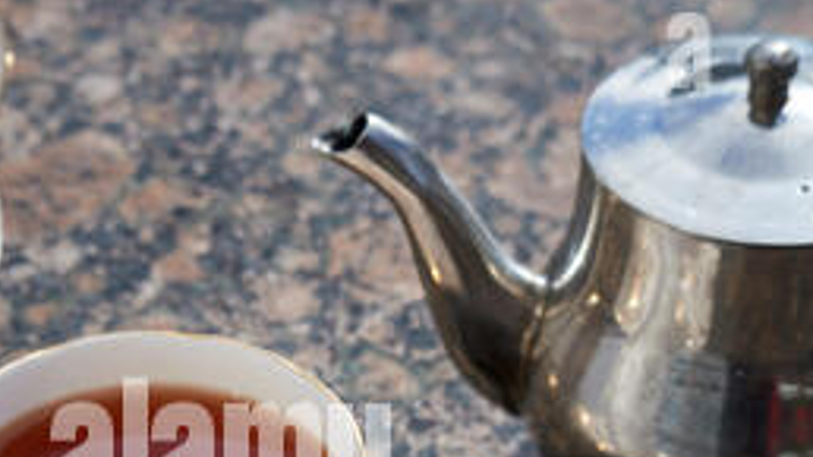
Question: Please tell me the depth of the teapot spout at pixel (449, 256) as seen from the camera. Answer in cm. Number only.
Answer: 63.6

